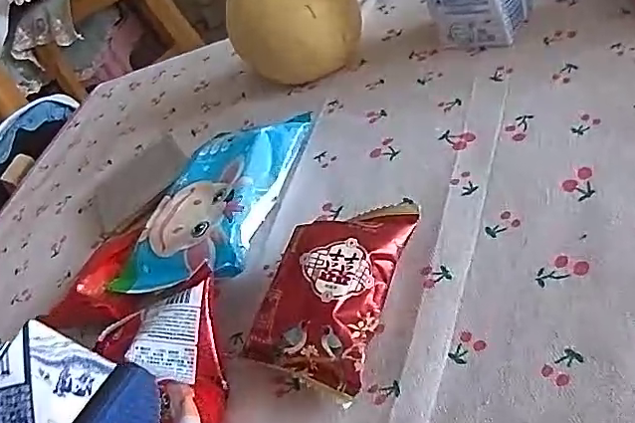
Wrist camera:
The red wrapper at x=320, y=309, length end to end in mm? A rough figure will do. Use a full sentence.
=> Based on the photo, the length of the red wrapper at x=320, y=309 is estimated at 60 mm.
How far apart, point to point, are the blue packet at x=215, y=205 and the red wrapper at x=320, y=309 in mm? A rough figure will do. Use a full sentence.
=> The estimated distance from the red wrapper at x=320, y=309 to the blue packet at x=215, y=205 is 92 mm.
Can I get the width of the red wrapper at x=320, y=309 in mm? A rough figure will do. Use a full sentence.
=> The real-world width of the red wrapper at x=320, y=309 is close to 39 mm.
